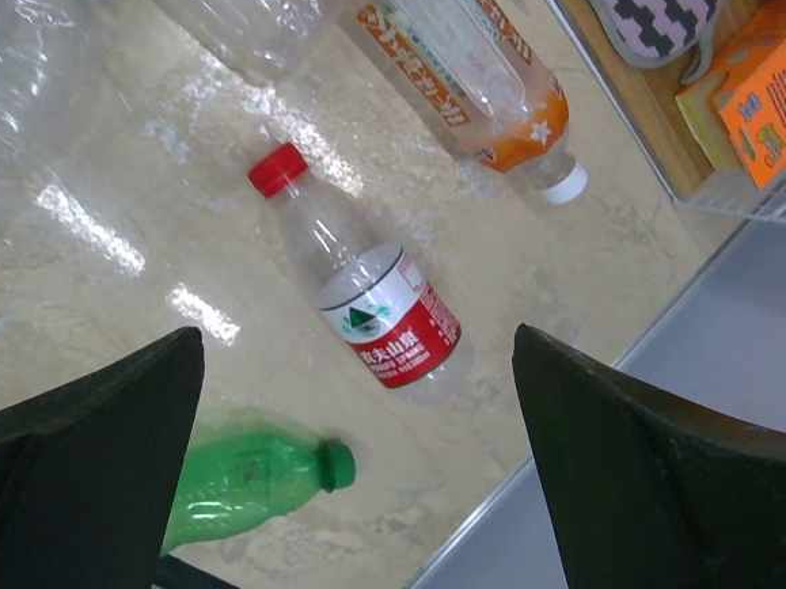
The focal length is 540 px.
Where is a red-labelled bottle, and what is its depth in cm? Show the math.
Location: (365, 284)
Edge pixels: (267, 156), (448, 392)
Apparent size = √((448 − 267)² + (392 − 156)²) = 297 px
Real size ≈ 17.3 cm
Distance = focal length × real size / apparent size = 540 × 17.3 / 297 = 31.5 cm
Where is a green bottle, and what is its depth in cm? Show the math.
Location: (245, 479)
Edge pixels: (239, 435), (263, 521)
Apparent size = √((263 − 239)² + (521 − 435)²) = 89 px
Real size ≈ 5.5 cm
Distance = focal length × real size / apparent size = 540 × 5.5 / 89 = 33.4 cm
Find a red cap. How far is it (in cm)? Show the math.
Location: (284, 164)
Edge pixels: (255, 187), (301, 153)
Apparent size = √((301 − 255)² + (187 − 153)²) = 57 px
Real size ≈ 3.1 cm
Distance = focal length × real size / apparent size = 540 × 3.1 / 57 = 29.4 cm
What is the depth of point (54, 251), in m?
0.30
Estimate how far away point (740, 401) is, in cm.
41.3
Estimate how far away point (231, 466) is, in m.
0.33
